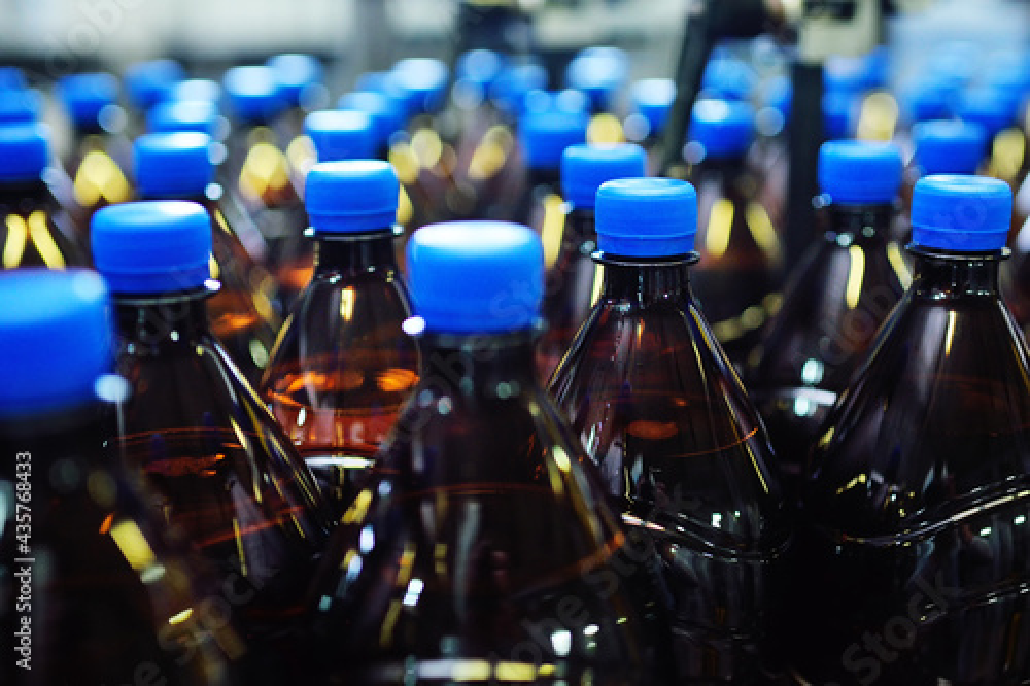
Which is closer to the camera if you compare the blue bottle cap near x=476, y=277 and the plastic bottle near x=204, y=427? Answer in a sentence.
Depth-wise, of the blue bottle cap near x=476, y=277 and the plastic bottle near x=204, y=427, the nearer is the blue bottle cap.
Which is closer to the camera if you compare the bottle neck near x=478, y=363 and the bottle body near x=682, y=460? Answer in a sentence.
Depth-wise, of the bottle neck near x=478, y=363 and the bottle body near x=682, y=460, the nearer is the bottle neck.
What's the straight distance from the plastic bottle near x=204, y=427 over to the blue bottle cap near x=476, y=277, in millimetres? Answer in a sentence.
The actual distance between the plastic bottle near x=204, y=427 and the blue bottle cap near x=476, y=277 is close to 103 mm.
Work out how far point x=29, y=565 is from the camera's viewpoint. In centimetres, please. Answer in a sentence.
Point x=29, y=565 sits 35.5 cm from the camera.
